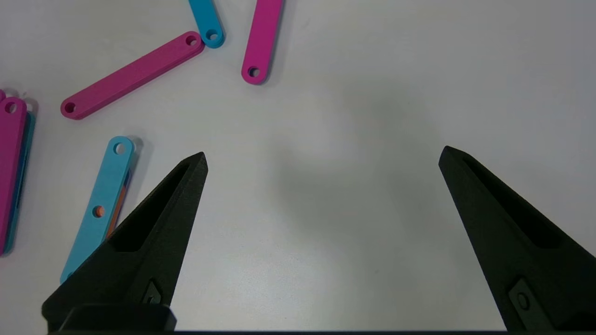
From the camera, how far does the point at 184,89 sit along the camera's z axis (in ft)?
0.821

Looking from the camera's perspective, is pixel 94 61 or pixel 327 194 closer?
pixel 327 194

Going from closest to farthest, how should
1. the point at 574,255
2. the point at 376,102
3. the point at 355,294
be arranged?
the point at 574,255 < the point at 355,294 < the point at 376,102

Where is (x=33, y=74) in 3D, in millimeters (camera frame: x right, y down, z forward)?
(-229, -83, 258)

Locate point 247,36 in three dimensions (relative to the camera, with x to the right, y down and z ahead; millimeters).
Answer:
(-45, -114, 255)

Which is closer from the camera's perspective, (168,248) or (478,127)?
(168,248)

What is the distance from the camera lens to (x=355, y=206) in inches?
9.06

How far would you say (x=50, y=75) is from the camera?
0.257m

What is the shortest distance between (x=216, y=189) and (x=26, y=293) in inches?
6.51

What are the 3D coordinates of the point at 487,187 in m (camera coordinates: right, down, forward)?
(0.062, 0.005, 0.099)

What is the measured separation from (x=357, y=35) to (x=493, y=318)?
23.9 cm

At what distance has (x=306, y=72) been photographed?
248mm

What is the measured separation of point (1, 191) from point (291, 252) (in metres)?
0.228

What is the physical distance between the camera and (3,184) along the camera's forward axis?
23.3 centimetres

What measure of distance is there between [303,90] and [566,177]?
0.694 feet

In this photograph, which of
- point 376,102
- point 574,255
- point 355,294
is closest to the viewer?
point 574,255

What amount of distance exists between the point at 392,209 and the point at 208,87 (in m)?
0.176

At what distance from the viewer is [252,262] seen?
0.227 m

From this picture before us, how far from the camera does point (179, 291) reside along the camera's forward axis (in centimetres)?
22.7

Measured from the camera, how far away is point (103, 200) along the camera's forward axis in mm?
228

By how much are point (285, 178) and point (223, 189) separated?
1.93 inches

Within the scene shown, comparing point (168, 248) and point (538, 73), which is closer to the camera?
point (168, 248)

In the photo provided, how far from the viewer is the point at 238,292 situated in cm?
22.4
